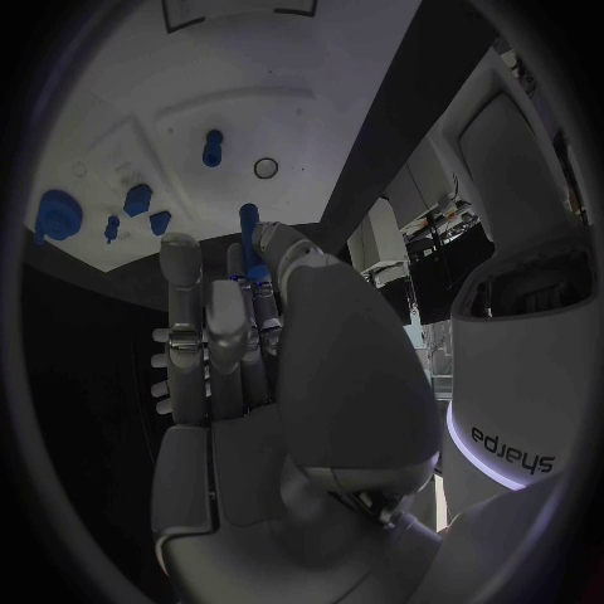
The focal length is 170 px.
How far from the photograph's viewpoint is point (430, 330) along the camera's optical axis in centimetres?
210.0

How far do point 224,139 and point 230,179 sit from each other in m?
0.04

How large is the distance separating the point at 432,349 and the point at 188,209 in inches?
117.02

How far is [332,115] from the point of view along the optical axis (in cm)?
10.0

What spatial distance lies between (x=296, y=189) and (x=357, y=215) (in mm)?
131

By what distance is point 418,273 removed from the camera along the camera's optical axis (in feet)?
3.15

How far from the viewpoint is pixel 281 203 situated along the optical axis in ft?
0.62

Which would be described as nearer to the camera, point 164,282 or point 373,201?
point 373,201

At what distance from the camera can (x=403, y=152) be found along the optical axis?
0.457 ft

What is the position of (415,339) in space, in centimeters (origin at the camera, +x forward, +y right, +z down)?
(225.2, 184.8, 47.9)

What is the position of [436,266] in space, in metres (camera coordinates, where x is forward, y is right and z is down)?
(0.827, 0.847, -0.172)

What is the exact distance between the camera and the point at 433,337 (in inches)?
81.62

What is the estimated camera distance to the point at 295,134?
0.352 feet

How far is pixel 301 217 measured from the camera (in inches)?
8.89

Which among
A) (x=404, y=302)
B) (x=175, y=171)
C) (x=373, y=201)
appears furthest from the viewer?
(x=404, y=302)

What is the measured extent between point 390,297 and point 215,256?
1532mm

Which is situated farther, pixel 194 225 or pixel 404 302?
pixel 404 302

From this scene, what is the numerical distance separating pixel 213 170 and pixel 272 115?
0.06m

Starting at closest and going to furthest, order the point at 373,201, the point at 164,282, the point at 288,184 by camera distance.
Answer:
the point at 288,184 < the point at 373,201 < the point at 164,282

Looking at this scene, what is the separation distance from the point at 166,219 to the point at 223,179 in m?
0.07

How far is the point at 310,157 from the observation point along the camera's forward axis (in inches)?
5.43

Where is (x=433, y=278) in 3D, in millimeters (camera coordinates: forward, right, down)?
(848, 839, -111)

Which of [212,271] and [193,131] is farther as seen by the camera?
[212,271]
